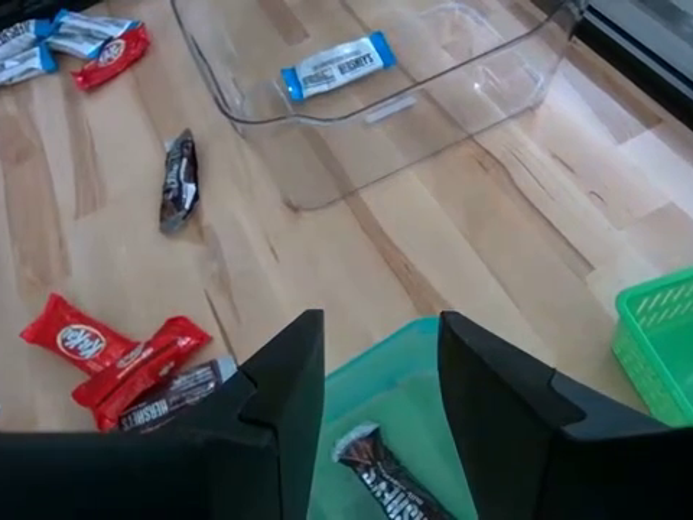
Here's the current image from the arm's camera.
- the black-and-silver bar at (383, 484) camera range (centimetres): 24.6
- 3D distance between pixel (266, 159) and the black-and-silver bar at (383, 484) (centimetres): 25.0
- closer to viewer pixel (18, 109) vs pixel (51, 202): pixel (51, 202)
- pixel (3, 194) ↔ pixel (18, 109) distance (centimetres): 10.4
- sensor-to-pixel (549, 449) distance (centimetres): 6.2
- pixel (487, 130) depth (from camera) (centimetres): 35.5
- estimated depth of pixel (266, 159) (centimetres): 37.4
